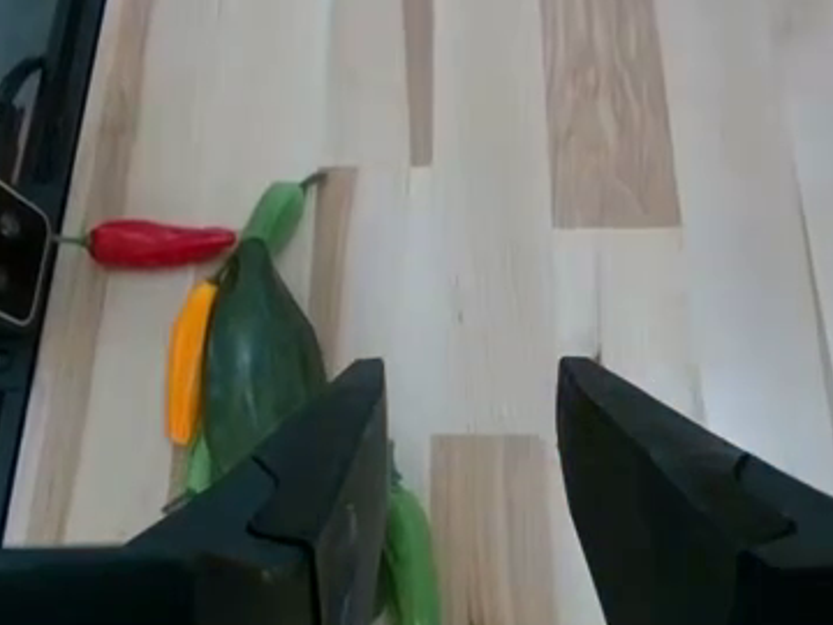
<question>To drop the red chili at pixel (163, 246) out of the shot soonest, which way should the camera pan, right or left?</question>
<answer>right</answer>
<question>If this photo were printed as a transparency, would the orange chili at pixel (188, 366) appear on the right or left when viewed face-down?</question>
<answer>right</answer>
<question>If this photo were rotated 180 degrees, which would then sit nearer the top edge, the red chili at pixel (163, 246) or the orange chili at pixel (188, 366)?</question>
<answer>the orange chili</answer>
